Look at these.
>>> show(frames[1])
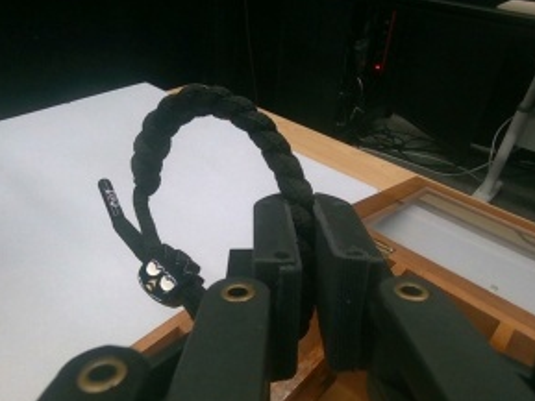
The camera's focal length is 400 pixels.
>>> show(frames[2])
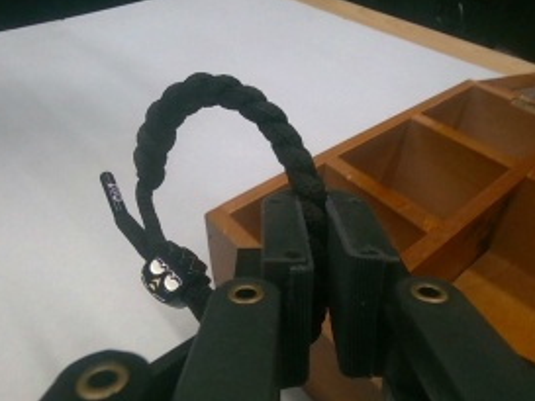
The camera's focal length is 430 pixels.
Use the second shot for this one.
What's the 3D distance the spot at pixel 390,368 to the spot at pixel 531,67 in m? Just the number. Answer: 0.47
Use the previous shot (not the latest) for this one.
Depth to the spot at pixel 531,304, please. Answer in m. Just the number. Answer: 0.30
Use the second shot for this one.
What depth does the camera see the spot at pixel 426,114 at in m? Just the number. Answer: 0.23
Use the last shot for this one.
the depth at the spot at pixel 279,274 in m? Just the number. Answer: 0.07
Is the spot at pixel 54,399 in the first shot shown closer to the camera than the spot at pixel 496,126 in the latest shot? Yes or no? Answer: Yes
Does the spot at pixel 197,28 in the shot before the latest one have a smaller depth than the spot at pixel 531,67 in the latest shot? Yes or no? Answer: No
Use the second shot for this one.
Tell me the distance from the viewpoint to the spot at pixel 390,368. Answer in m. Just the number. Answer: 0.07
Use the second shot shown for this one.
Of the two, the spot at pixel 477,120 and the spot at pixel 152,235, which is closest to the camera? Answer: spot at pixel 152,235
